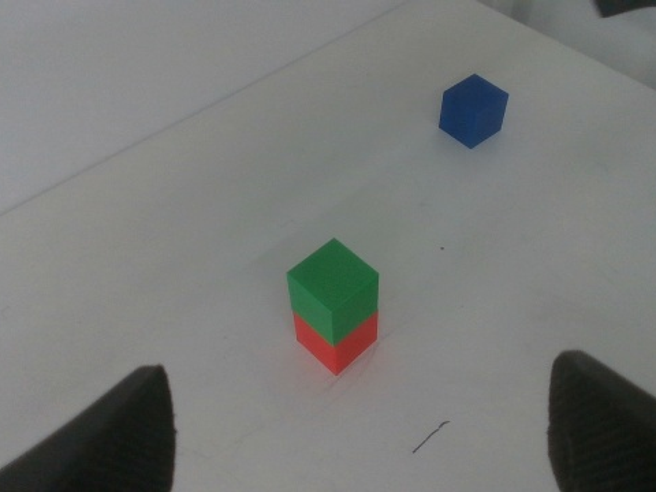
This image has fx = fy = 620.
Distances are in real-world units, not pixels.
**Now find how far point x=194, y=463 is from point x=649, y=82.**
approx. 80.2 cm

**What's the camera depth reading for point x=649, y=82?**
approx. 88.5 cm

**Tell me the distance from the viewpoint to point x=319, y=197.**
approx. 68.8 cm

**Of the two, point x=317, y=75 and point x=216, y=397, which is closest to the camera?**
point x=216, y=397

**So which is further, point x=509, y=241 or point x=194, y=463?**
point x=509, y=241

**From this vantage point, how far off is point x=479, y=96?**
approx. 69.5 cm

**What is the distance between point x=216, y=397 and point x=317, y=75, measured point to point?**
approx. 47.8 cm

